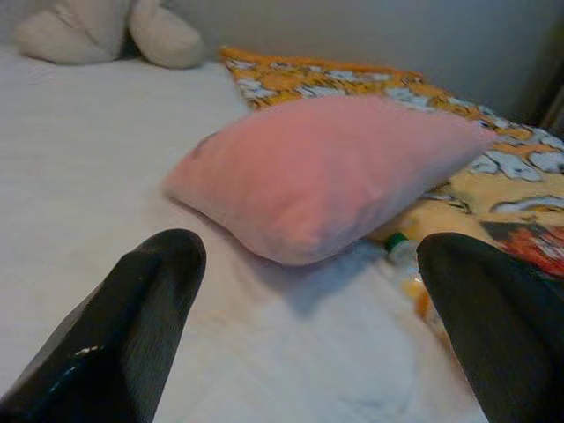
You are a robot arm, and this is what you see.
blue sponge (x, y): can't see any blue sponge
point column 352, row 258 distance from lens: 42.5 centimeters
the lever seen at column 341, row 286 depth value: lever not visible
